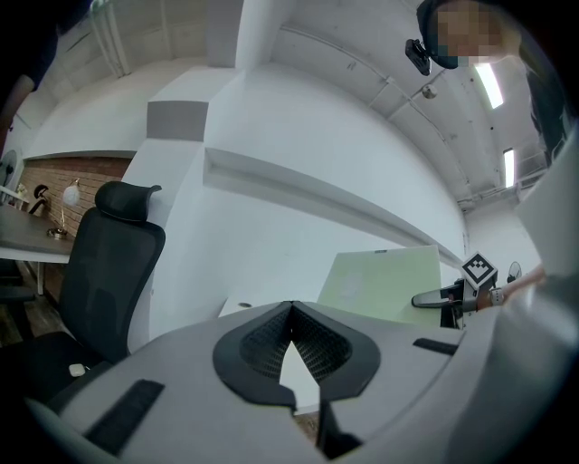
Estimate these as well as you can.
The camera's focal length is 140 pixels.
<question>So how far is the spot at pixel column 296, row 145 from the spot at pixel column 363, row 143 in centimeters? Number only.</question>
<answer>68.9</answer>
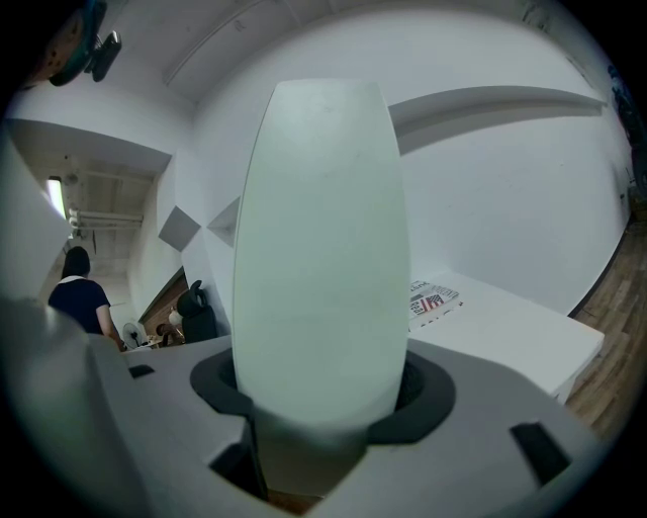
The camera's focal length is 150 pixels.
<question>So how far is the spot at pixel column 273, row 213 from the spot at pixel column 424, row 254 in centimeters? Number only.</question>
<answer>69.7</answer>
